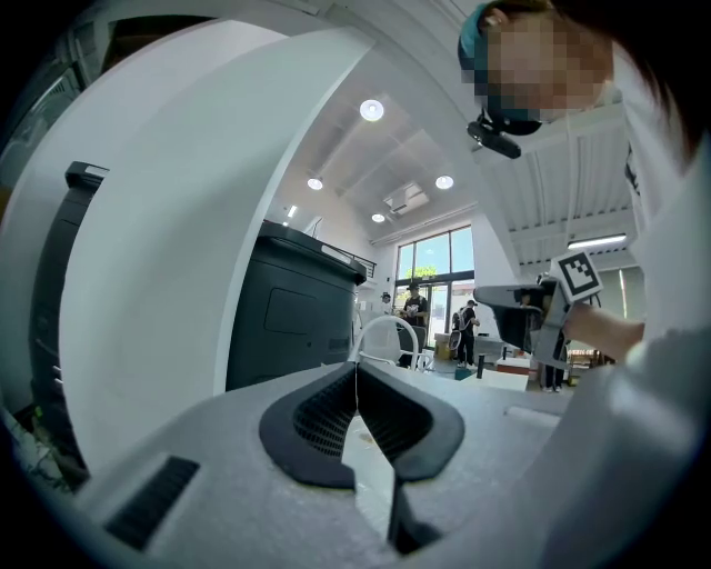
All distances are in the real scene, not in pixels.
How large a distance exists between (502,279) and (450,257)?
190.5 cm

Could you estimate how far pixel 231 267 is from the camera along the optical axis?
0.153 metres

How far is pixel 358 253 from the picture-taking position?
270.40 inches

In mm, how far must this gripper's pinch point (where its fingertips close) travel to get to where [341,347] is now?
572

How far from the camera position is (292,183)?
4.945 m

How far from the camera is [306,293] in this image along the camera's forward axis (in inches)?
20.76

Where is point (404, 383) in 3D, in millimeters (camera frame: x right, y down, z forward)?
(25, 53, 76)

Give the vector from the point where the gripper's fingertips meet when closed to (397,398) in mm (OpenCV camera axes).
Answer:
(12, 3, -41)

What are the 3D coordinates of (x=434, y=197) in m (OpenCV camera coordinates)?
(2.744, -2.849, 5.115)

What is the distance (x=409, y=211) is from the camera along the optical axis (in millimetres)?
5944

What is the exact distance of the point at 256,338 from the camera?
1.334ft

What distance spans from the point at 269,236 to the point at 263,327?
25.0 centimetres

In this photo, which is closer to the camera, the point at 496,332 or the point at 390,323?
the point at 390,323

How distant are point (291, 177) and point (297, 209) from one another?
1100mm

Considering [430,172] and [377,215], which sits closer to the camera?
[430,172]

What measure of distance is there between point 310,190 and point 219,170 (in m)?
6.156

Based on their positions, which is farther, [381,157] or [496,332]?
[381,157]

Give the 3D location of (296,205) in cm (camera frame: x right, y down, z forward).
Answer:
(-197.3, -253.6, 522.8)

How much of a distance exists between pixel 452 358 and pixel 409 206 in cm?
507.0

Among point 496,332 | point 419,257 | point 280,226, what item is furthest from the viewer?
point 419,257

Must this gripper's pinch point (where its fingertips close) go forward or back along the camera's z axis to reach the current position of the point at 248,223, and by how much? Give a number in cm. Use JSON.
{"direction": "forward", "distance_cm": 5.5}

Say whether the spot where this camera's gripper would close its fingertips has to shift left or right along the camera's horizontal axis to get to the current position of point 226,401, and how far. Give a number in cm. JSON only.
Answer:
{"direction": "left", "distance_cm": 6.5}

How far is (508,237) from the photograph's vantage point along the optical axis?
2.369 meters

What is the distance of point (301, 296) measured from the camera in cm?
51.4

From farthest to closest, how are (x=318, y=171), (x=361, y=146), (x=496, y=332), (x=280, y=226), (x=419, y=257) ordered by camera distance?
(x=419, y=257)
(x=318, y=171)
(x=361, y=146)
(x=496, y=332)
(x=280, y=226)

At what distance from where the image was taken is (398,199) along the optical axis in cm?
510.8

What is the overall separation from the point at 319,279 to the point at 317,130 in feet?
17.187
